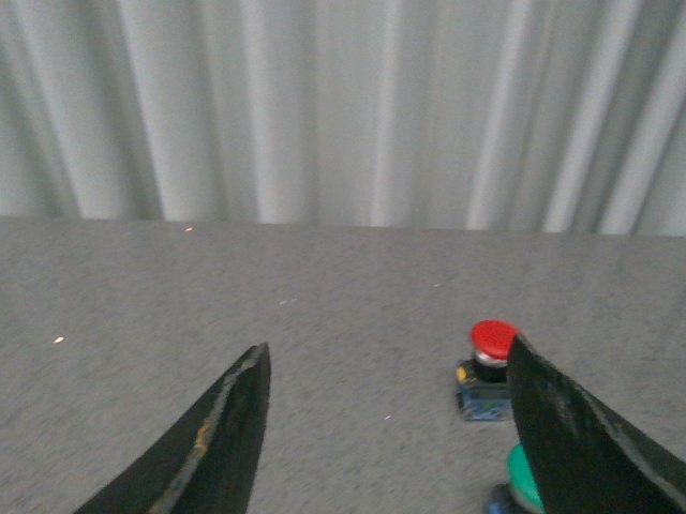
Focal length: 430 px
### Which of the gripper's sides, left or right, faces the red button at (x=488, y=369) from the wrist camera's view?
right

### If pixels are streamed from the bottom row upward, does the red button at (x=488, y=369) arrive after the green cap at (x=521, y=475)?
yes

